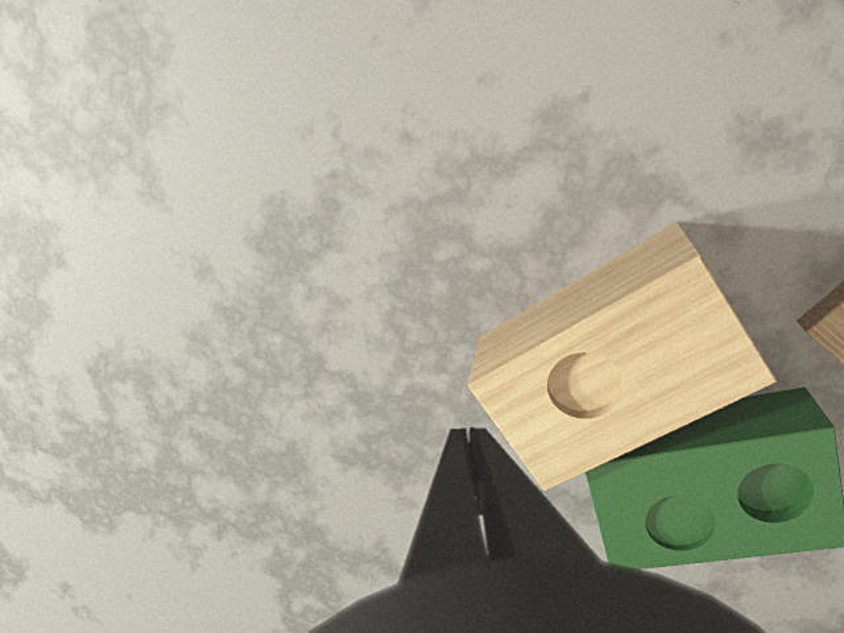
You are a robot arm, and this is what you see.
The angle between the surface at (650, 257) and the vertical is 0°.
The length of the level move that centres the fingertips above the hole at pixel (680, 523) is 10 cm.
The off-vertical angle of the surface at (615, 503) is 90°.
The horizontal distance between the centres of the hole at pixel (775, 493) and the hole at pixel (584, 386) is 8 cm.
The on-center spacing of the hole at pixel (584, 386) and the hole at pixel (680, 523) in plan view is 7 cm.
